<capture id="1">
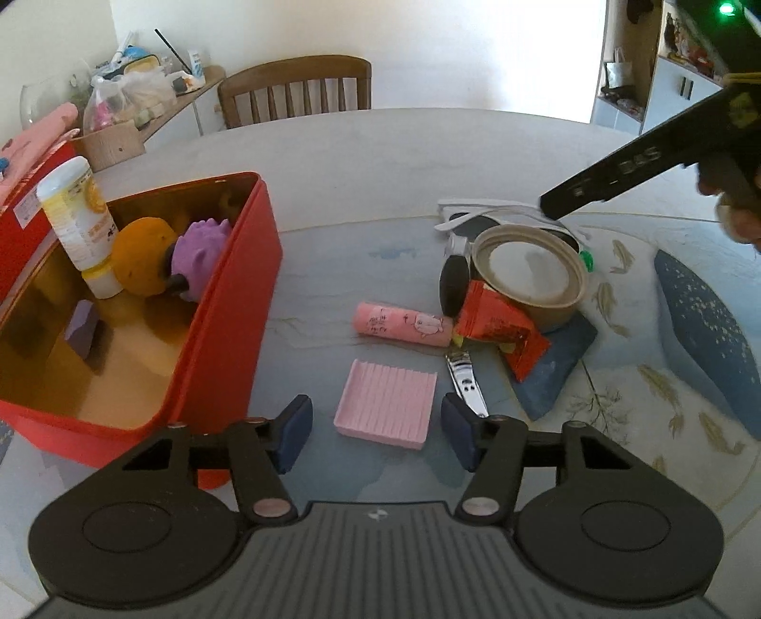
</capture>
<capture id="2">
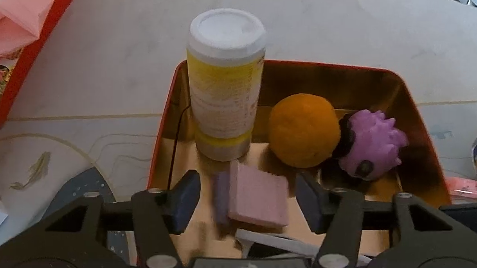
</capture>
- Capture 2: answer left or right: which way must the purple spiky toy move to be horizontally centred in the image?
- Left
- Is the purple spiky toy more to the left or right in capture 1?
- Left
